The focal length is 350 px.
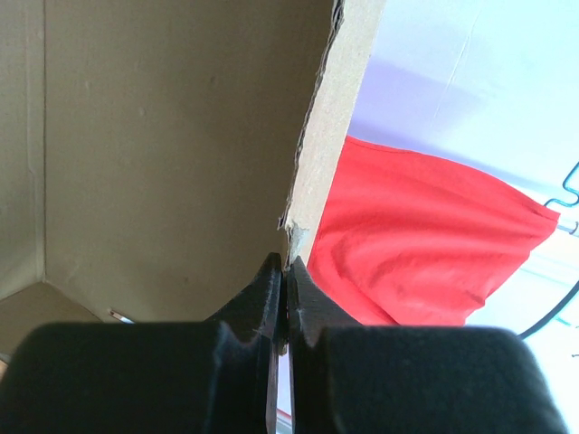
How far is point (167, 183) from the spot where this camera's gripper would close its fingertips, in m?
0.09

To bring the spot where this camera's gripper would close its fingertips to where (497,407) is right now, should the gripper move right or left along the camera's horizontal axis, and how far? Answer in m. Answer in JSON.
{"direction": "right", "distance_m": 0.024}

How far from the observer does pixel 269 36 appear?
15.5 centimetres

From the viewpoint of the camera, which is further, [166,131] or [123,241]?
[123,241]

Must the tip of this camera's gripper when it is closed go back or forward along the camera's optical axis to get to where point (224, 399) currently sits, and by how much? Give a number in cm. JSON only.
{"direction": "back", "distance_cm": 11.2}

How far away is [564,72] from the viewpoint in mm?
496

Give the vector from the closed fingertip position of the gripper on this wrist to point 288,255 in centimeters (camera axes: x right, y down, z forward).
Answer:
(0.7, -0.5, -2.1)

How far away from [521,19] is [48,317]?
0.63 m

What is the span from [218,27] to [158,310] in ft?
0.55

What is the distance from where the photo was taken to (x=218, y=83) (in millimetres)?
171

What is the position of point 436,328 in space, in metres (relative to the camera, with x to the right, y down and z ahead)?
(0.014, 0.011, 0.034)

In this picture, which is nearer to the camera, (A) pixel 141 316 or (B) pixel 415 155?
(A) pixel 141 316

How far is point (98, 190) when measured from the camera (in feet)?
0.71

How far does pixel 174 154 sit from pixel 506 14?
1.690 feet

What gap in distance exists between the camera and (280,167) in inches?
6.52

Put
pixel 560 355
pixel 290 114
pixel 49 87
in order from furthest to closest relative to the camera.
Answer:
1. pixel 560 355
2. pixel 49 87
3. pixel 290 114

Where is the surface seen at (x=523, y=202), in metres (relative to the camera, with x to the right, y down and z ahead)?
(0.313, -0.017, 0.461)

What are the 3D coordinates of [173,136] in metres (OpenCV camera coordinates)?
(-0.061, -0.042, 0.188)

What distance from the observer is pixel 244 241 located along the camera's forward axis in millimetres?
187

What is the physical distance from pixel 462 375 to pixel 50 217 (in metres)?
0.28

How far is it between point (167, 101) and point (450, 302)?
19.52 inches

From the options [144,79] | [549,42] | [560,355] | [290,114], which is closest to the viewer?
[290,114]

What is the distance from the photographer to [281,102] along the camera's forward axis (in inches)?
6.25

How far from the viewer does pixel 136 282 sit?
0.22 metres

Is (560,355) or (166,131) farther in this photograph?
(560,355)

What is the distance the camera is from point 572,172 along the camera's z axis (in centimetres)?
43.4

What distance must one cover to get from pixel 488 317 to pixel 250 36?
2.863ft
